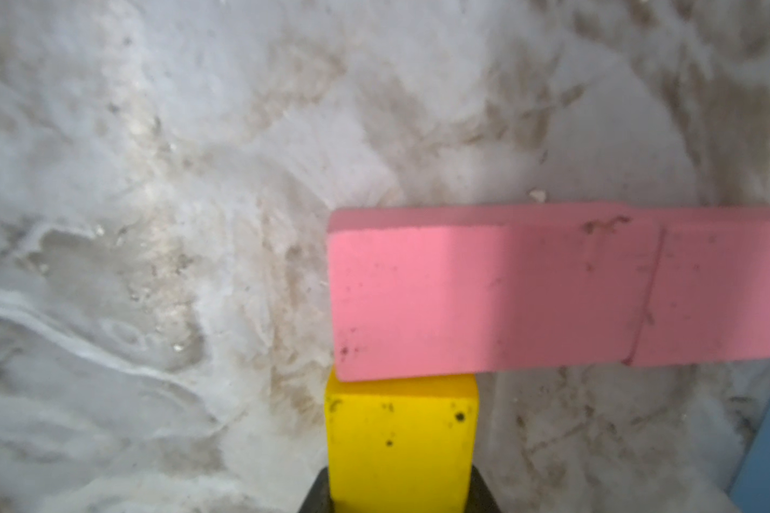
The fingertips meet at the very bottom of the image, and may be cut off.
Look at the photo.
Input: Please report the left/right offset of the pink brick at column 476, row 287 from the gripper.
Output: Right 1.4 centimeters
Input: Does the hand have to go higher or lower in its camera image to point at the pink brick at column 476, row 287?
Output: Up
Input: What's the left-right, up-down, front-back correction to get the jaws on the yellow block at column 401, row 426?
Output: Left 0.0 centimeters, up 3.0 centimeters and back 0.9 centimeters
